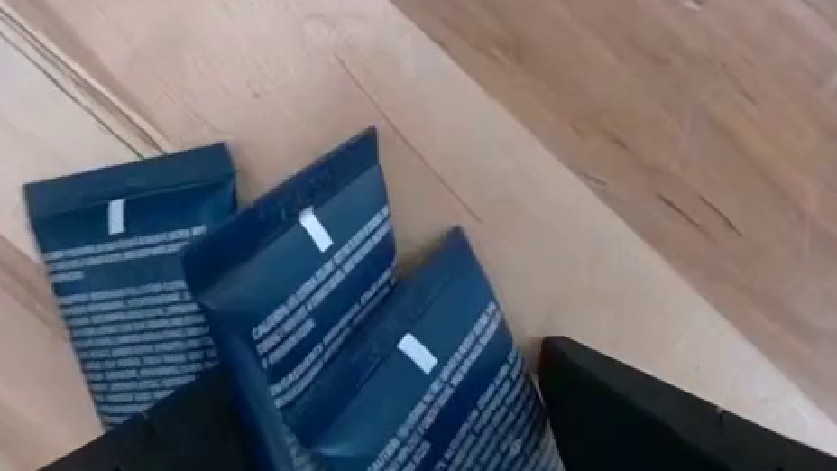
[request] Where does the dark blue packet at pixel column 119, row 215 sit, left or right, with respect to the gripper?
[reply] Left for the dark blue packet at pixel column 119, row 215.
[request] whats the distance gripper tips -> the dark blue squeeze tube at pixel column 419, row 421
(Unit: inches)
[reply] approx 0.9in
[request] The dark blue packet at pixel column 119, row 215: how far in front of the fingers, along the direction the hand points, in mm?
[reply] Roughly 8mm ahead of the tips.
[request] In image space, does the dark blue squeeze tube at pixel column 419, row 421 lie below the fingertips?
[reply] Yes.
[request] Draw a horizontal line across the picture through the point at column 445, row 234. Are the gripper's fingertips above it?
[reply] No.
